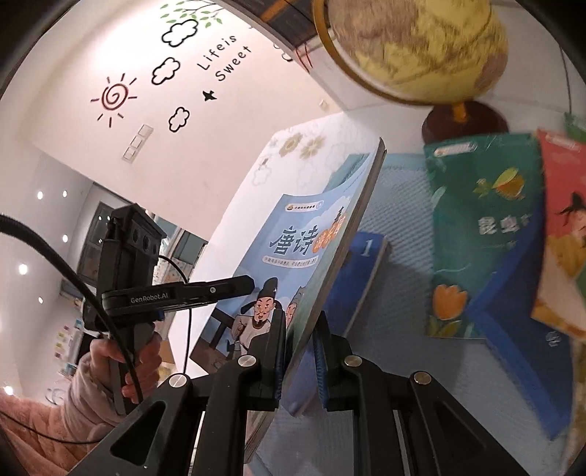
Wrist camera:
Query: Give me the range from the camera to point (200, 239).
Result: 152 centimetres
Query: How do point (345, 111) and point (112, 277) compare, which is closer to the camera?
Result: Point (112, 277)
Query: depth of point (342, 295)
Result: 24 centimetres
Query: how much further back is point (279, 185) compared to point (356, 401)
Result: 42 centimetres
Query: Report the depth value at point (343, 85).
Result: 36 centimetres
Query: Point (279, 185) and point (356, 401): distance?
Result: 48 centimetres
